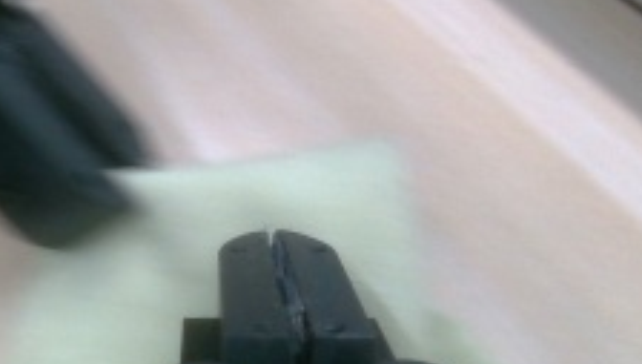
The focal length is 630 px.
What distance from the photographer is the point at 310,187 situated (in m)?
0.155

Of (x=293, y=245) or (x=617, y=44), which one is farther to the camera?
(x=617, y=44)

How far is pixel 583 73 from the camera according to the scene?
19.3 centimetres

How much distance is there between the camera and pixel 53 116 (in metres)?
0.110

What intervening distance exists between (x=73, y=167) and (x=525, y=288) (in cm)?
10.2

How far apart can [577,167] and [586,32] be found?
5.3 cm

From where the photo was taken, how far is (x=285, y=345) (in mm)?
67

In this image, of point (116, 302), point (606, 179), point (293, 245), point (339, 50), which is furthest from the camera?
point (339, 50)

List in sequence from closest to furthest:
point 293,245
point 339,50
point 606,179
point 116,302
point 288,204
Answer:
point 293,245, point 116,302, point 288,204, point 606,179, point 339,50

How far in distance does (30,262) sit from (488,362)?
10.5 cm

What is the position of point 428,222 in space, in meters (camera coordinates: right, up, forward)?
(0.025, -0.010, 0.157)

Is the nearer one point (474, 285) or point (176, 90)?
point (474, 285)

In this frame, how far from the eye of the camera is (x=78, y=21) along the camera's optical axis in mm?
190

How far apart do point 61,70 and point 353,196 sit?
75 mm

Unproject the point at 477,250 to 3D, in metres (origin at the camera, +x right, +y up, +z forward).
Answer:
(0.036, -0.016, 0.153)

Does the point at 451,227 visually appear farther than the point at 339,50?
No

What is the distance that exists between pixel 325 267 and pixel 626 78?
142 millimetres

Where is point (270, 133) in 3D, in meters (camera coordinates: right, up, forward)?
(-0.014, 0.013, 0.169)

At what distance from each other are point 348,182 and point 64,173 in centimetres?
7.4

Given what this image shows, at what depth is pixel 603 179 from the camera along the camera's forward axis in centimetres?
17.0

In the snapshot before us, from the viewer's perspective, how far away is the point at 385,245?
0.145 meters

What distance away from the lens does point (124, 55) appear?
18.2 cm

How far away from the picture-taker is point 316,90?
18.0cm
